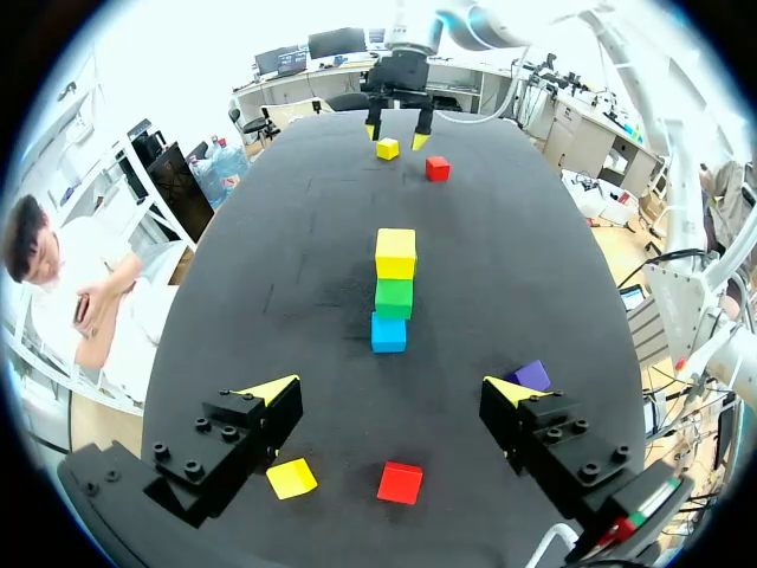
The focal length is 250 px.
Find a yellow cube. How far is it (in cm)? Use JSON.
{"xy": [395, 243], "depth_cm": 19.6}
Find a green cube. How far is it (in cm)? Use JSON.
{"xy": [393, 292], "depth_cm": 20.5}
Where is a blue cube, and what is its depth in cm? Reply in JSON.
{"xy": [387, 331], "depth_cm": 21.9}
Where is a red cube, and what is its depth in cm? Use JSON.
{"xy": [400, 479], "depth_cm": 15.3}
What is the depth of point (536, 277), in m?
0.281
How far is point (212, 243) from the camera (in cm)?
33.1
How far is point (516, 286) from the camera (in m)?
0.275
